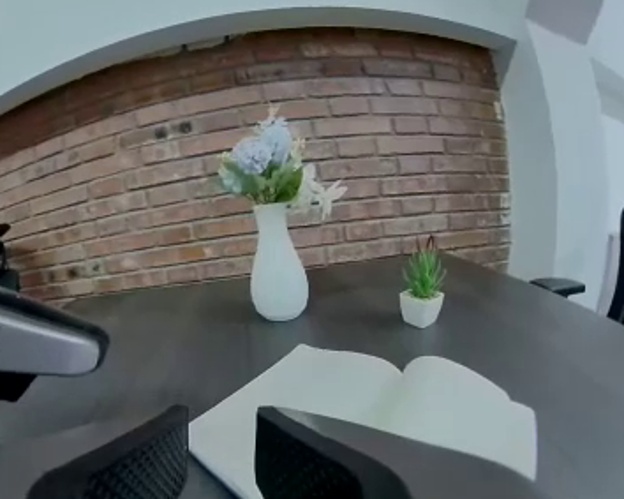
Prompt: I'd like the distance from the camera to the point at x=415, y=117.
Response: About 0.792 m.

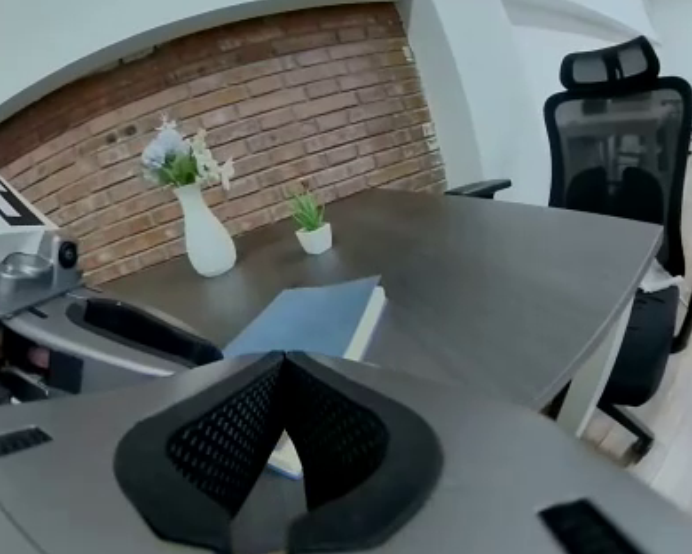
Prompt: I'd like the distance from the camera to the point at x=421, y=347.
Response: About 0.243 m.

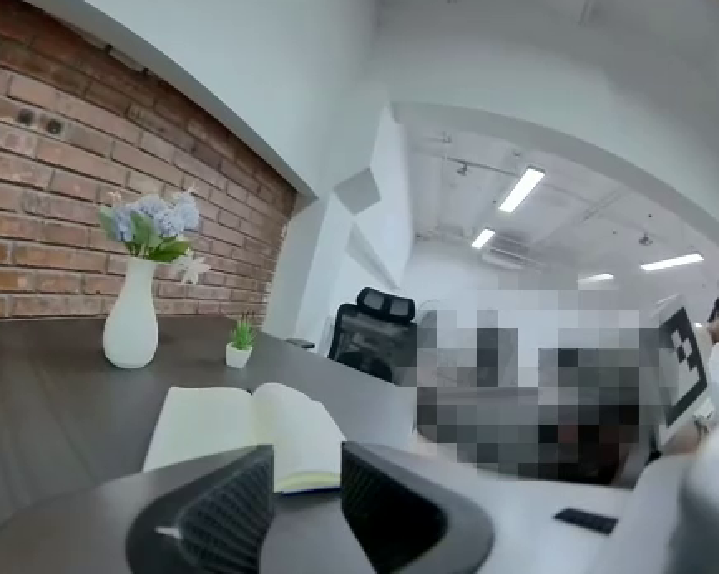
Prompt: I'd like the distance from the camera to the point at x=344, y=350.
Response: About 1.375 m.

